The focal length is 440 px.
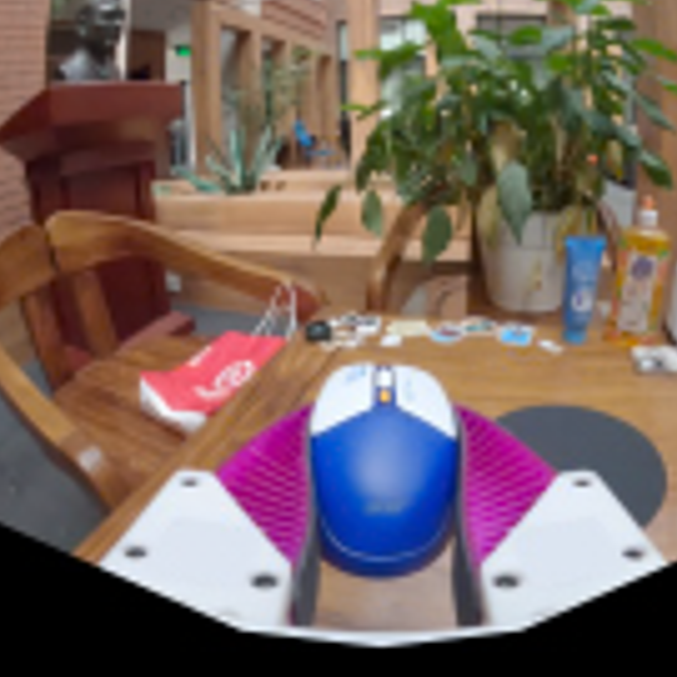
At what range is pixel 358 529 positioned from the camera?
122 mm

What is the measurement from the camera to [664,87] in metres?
0.64

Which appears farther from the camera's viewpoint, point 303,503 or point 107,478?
point 107,478

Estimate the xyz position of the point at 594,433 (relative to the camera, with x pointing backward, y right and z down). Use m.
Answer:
(-0.405, 0.265, 0.115)

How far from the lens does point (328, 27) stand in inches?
246.81

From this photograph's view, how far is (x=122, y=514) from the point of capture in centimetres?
35.3

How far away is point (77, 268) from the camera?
89.5 centimetres

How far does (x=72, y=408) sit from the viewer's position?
78.1cm

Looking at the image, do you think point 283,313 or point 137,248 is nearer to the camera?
point 283,313

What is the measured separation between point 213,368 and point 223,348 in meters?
0.06

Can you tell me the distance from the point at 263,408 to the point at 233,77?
20.251ft

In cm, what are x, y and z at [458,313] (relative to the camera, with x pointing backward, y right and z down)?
(-116.6, 32.6, -6.3)

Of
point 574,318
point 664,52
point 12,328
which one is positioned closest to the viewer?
point 574,318

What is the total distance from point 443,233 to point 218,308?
156.3cm

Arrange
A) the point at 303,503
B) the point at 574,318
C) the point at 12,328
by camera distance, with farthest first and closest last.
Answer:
the point at 12,328 → the point at 574,318 → the point at 303,503

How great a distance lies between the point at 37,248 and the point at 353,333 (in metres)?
0.72

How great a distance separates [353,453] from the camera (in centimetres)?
13.1

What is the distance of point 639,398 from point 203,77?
5654 millimetres

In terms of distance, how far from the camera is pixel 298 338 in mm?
670

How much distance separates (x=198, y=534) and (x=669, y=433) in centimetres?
48.5

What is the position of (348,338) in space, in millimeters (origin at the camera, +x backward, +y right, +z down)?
(-660, 15, 1)

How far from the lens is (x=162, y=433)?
726mm

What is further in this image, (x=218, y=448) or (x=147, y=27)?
(x=147, y=27)
